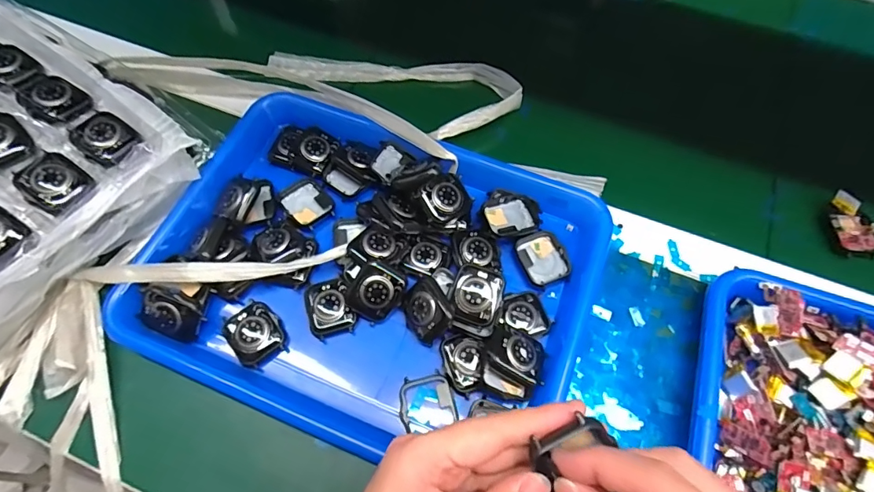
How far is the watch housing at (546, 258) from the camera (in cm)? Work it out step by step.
Edges: (531, 233), (551, 283)
Real size: about 4.4 cm
Apparent size = sqrt((551 - 531)^2 + (283 - 233)^2) = 54 px
Focal length: about 460 px
Depth = focal length * real size / apparent size = 460 * 4.4 / 54 = 37.5 cm
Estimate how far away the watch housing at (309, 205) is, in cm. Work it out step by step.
Edges: (288, 215), (323, 190)
Real size: about 3.7 cm
Apparent size = sqrt((323 - 288)^2 + (215 - 190)^2) = 43 px
Depth = focal length * real size / apparent size = 460 * 3.7 / 43 = 39.6 cm
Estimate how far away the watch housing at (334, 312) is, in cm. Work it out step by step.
Edges: (321, 282), (338, 334)
Real size: about 4.2 cm
Apparent size = sqrt((338 - 321)^2 + (334 - 282)^2) = 55 px
Depth = focal length * real size / apparent size = 460 * 4.2 / 55 = 35.1 cm
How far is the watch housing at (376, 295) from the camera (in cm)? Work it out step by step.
Edges: (392, 268), (360, 315)
Real size: about 4.3 cm
Apparent size = sqrt((392 - 360)^2 + (315 - 268)^2) = 57 px
Depth = focal length * real size / apparent size = 460 * 4.3 / 57 = 34.7 cm
